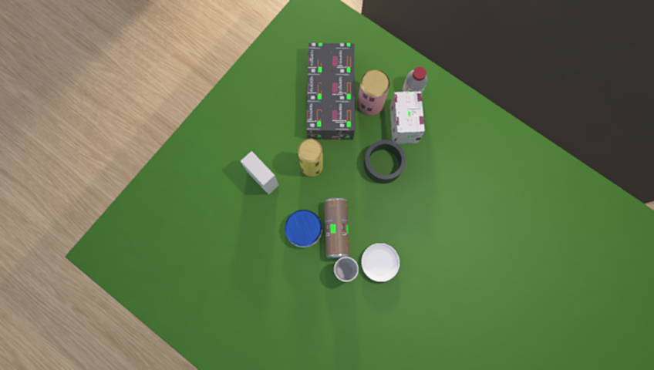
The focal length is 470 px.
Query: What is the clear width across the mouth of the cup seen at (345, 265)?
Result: Around 4.9 cm
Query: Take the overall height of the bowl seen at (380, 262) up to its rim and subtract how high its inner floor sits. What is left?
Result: Around 1.9 cm
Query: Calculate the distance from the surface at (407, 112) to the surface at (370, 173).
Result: Around 16.5 cm
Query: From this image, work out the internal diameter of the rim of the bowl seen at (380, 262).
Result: Around 8.4 cm
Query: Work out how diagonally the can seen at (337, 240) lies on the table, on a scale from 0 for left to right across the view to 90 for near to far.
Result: Around 88°
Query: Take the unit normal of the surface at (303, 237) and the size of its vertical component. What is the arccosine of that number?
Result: Around 0°
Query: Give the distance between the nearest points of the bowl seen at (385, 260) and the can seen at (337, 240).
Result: Around 3.0 cm
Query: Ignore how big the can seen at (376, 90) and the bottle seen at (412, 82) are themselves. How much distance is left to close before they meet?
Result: Around 5.0 cm
